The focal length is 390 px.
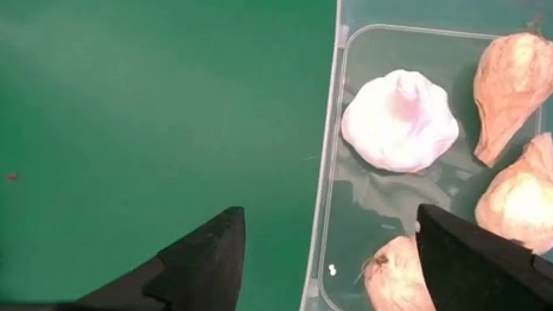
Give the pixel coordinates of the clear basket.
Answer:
(329,173)

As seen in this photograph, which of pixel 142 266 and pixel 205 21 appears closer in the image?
pixel 142 266

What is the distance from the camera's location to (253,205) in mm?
224

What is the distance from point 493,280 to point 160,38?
0.747 feet

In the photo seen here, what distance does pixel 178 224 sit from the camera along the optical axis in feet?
0.742

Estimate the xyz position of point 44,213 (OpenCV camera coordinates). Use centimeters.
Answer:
(-13.9, 3.5, 23.4)

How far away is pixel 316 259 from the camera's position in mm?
217

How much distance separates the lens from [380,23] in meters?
0.233

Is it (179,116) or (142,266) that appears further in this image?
(179,116)

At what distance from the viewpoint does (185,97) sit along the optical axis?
237 mm

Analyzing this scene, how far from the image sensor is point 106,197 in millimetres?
232

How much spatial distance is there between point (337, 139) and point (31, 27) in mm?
208

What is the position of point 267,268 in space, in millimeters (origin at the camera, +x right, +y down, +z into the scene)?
(-5, 64, 218)

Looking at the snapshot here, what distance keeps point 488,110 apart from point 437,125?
4.0 centimetres

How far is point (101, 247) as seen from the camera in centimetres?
22.8

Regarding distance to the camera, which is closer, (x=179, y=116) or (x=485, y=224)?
(x=485, y=224)

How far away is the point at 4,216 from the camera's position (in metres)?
0.236

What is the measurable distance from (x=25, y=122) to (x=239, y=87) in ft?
0.444
